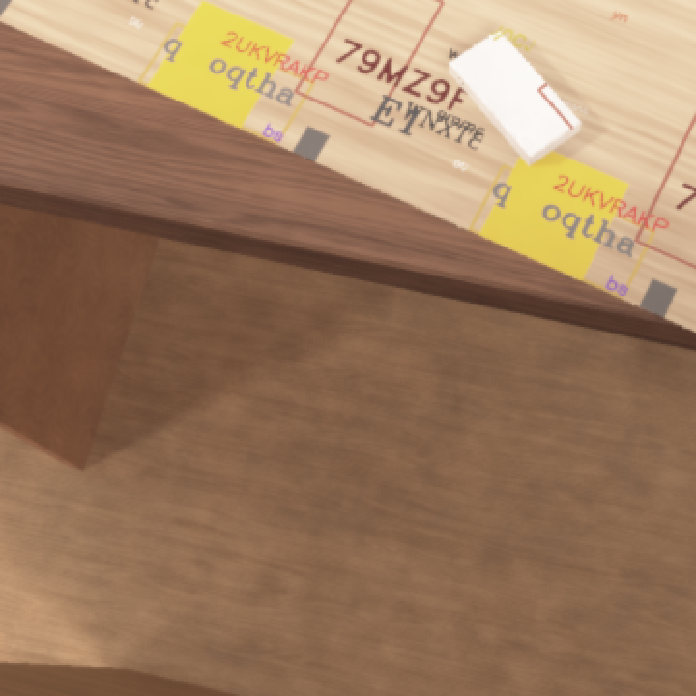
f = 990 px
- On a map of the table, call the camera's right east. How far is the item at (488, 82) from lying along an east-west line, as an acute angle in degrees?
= 55
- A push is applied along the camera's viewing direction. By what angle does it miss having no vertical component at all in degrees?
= 70
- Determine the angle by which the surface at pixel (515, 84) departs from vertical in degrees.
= 90
